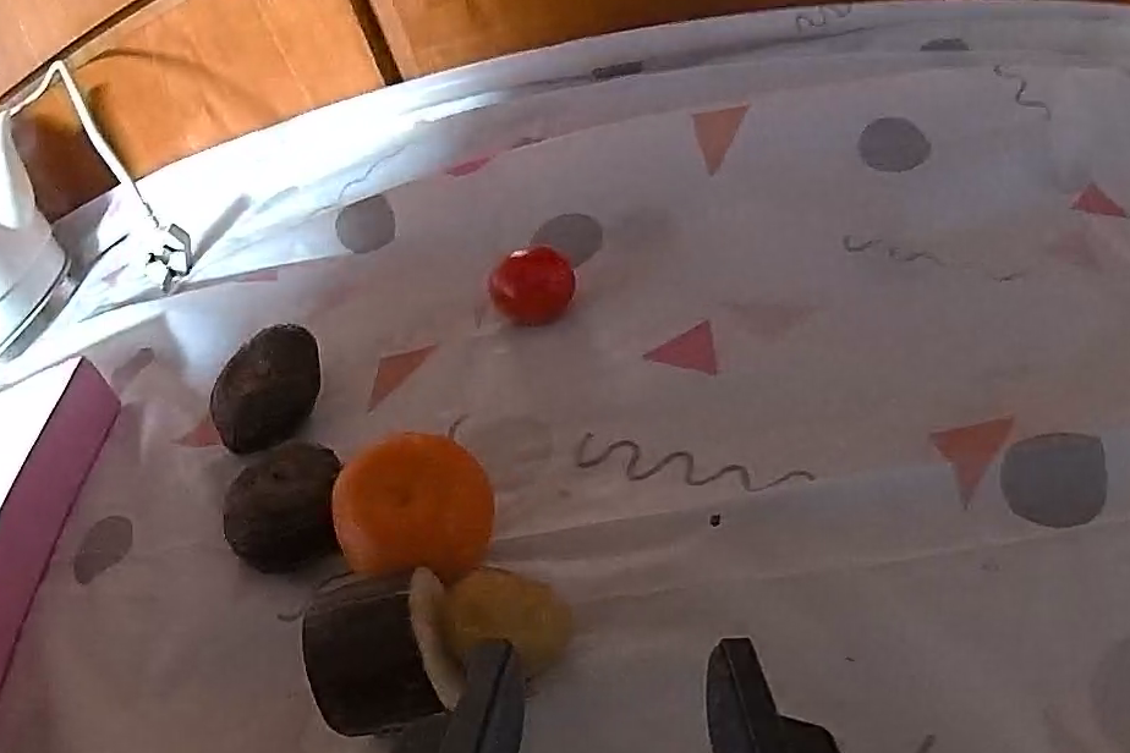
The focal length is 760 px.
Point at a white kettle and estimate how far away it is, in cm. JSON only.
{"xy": [1, 269], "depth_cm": 37.3}
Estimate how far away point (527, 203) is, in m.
0.30
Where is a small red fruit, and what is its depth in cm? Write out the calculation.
Pixel: (531, 286)
Endpoints: (508, 317), (560, 252)
Size in pixels = sqrt((560 - 508)**2 + (317 - 252)**2) = 83 px
True size ~ 2.9 cm
Depth = focal length * true size / size in pixels = 760 * 2.9 / 83 = 26.6 cm
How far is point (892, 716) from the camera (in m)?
0.14
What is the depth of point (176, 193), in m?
0.44
